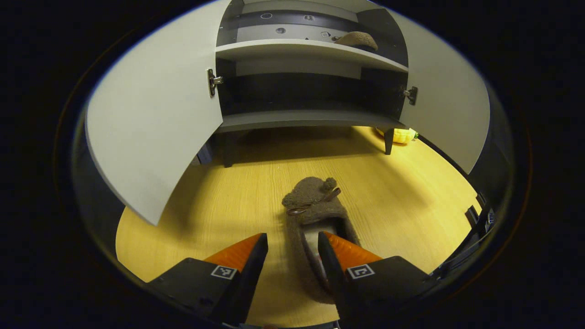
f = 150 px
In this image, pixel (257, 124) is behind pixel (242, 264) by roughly 0.193 m.
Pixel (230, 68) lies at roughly 0.330 m from the camera.
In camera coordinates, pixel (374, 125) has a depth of 0.303 m.
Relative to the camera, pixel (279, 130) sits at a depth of 0.531 m.
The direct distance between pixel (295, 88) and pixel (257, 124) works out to 0.314 m.
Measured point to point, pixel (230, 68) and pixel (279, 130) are 0.321 m apart.
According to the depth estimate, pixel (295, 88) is 0.467 m from the camera.
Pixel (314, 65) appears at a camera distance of 0.412 m.
